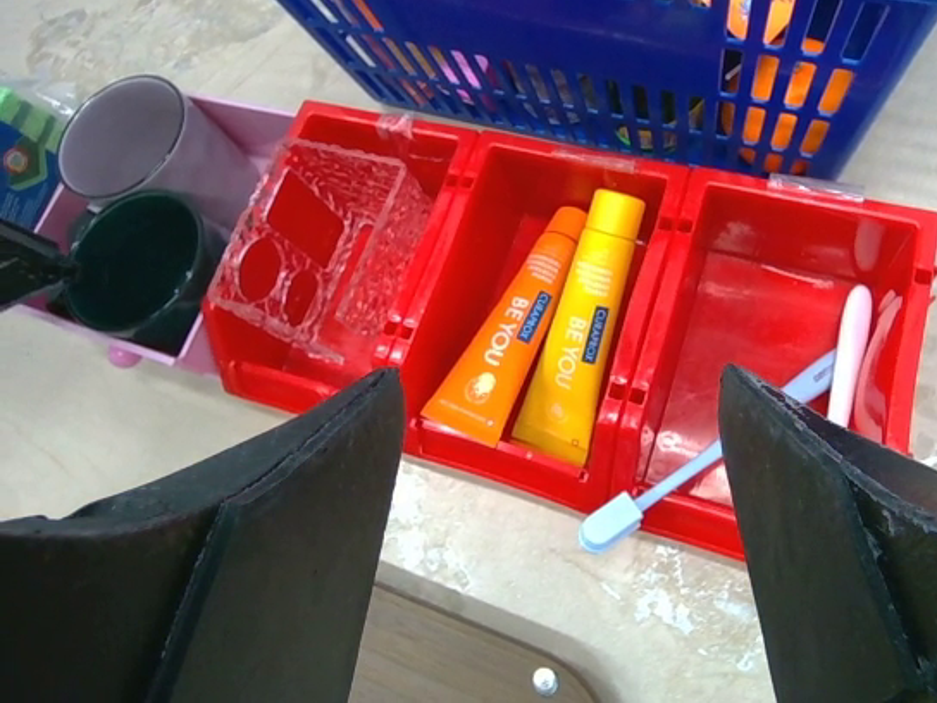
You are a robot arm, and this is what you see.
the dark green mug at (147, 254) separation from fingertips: 0.369 m
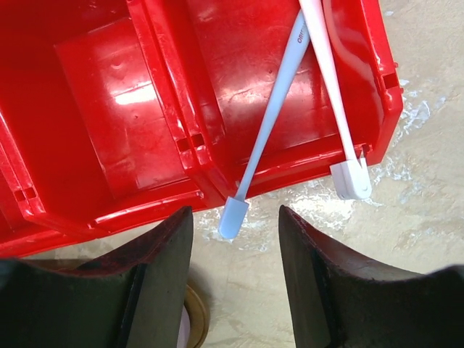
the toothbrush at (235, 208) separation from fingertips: 0.037 m
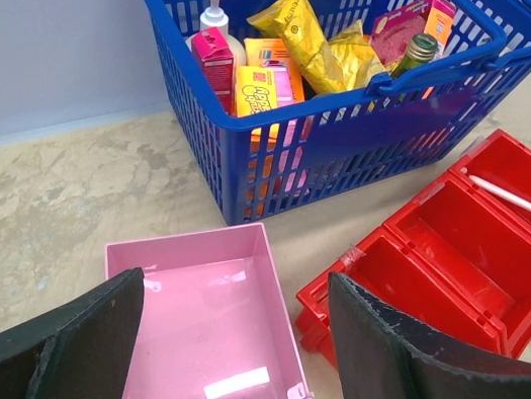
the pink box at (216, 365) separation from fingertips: 0.256 m
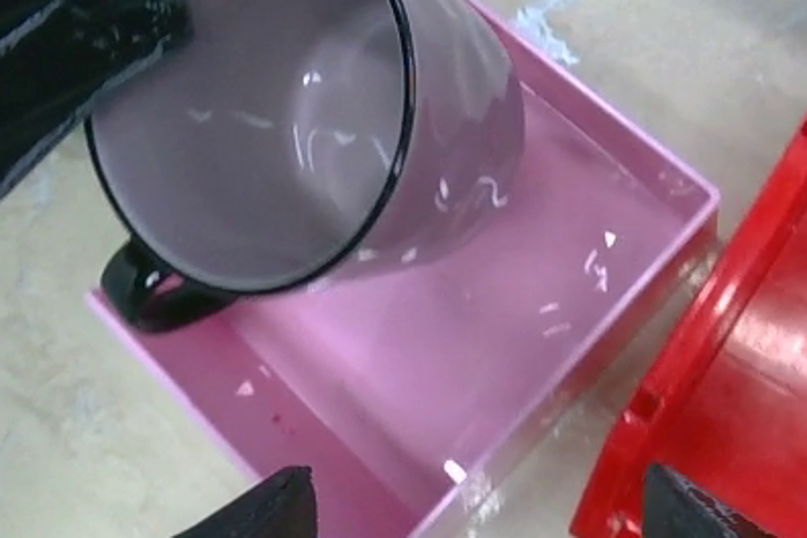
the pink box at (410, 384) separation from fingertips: 0.183 m
